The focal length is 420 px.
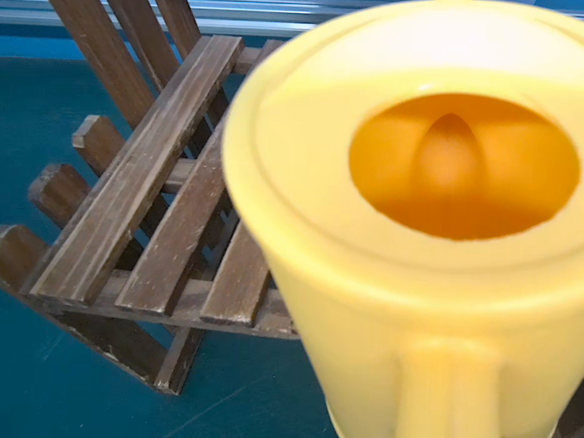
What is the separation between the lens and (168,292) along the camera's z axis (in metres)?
0.224

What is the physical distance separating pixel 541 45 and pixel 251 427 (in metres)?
0.306

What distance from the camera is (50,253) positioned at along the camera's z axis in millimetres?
252

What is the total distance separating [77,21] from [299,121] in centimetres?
22.4

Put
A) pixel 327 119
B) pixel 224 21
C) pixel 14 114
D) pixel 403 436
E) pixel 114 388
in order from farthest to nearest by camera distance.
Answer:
1. pixel 14 114
2. pixel 224 21
3. pixel 114 388
4. pixel 327 119
5. pixel 403 436

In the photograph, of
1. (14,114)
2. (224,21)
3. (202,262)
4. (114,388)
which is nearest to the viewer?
(202,262)

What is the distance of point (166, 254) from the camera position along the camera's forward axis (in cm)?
23.8

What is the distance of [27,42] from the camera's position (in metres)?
0.668

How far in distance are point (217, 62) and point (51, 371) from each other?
0.847 feet

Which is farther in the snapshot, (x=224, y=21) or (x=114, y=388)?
(x=224, y=21)

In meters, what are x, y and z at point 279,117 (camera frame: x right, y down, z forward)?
(-0.001, -0.018, 0.085)

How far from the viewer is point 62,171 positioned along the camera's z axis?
0.862 feet

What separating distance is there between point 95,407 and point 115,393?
0.57 inches

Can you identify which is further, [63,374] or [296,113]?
[63,374]

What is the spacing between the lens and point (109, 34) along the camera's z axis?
28.3 cm

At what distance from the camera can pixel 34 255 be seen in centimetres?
24.9

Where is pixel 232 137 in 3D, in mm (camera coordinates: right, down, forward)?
(-10, -14, 84)

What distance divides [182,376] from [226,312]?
169 millimetres

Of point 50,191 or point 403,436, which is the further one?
point 50,191

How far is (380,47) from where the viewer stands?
98 mm

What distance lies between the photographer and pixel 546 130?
8.1cm

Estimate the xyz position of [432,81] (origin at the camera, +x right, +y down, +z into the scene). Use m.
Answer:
(0.034, -0.031, 0.097)
